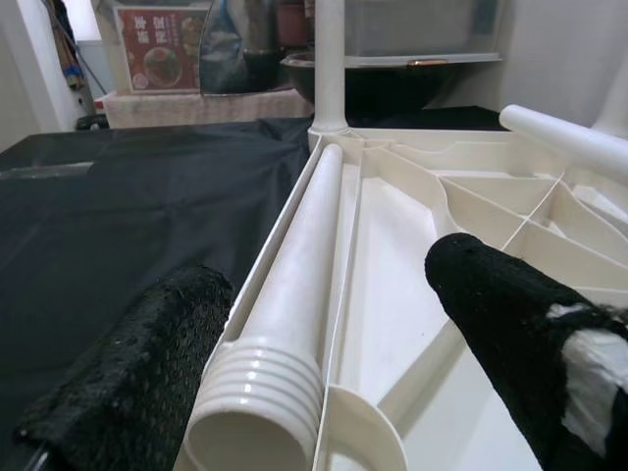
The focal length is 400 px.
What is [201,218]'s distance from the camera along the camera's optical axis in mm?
359

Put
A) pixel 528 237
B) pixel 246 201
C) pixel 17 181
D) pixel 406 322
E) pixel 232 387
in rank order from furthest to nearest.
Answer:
pixel 17 181
pixel 246 201
pixel 528 237
pixel 406 322
pixel 232 387

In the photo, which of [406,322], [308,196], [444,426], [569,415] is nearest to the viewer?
[569,415]

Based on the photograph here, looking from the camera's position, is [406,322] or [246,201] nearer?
[406,322]

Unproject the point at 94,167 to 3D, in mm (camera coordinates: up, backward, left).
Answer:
(83, -499, 284)

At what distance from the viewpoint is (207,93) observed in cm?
93.1

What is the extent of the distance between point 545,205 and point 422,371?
209 mm

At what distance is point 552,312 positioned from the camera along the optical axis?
0.063m

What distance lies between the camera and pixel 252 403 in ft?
0.403

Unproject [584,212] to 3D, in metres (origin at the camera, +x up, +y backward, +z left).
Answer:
(0.016, -0.295, -0.194)

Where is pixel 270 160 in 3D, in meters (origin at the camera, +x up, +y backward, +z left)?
(0.091, -0.495, 0.062)

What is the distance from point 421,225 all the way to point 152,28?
2.784 ft

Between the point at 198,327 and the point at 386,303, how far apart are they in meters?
0.163

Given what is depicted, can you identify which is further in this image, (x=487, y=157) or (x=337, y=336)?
(x=487, y=157)

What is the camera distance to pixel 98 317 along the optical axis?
9.50 inches

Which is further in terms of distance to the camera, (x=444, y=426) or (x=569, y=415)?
(x=444, y=426)

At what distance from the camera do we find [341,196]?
35.3 cm

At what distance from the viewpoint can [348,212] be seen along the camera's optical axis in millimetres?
323

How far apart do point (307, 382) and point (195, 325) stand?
67 mm

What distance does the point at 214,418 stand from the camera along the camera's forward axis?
4.78 inches

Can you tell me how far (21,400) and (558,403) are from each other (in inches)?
8.93

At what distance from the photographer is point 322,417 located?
130mm

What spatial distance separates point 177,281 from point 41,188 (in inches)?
17.94
